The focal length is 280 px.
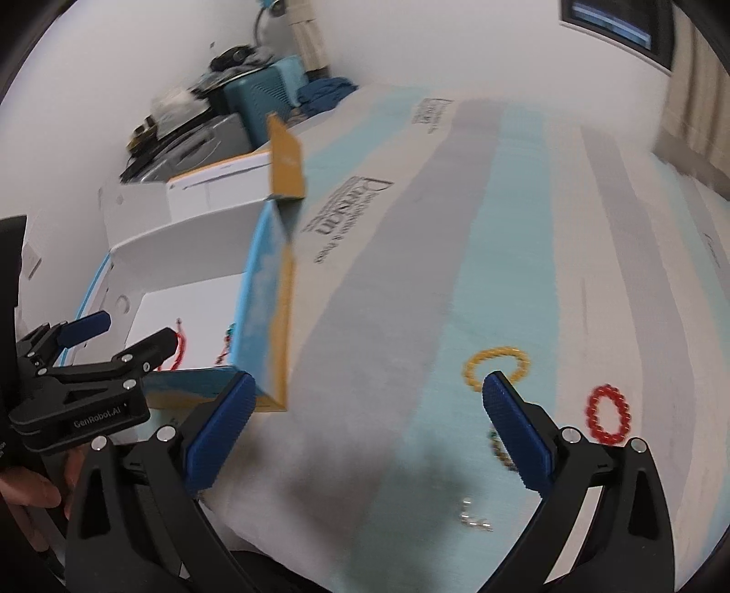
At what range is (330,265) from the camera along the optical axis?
402 millimetres

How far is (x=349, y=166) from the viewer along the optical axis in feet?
1.996

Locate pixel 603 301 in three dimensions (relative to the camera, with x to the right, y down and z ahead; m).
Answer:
(0.344, 0.007, 0.314)

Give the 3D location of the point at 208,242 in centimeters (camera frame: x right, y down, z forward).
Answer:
(-24.2, -8.1, 35.7)

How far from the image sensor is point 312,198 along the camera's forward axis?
53.2 cm

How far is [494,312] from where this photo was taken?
0.328m

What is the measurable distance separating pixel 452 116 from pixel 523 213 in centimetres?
51.0

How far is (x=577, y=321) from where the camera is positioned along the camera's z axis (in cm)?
30.3

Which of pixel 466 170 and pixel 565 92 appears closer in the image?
pixel 466 170

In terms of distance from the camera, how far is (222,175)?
1.651 ft

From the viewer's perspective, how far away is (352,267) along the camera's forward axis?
39.5cm

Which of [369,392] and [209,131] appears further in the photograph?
[209,131]

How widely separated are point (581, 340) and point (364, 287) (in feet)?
0.981

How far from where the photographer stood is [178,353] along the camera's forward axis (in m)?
0.325

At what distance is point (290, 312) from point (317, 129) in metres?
0.721

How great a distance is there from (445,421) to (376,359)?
0.332ft
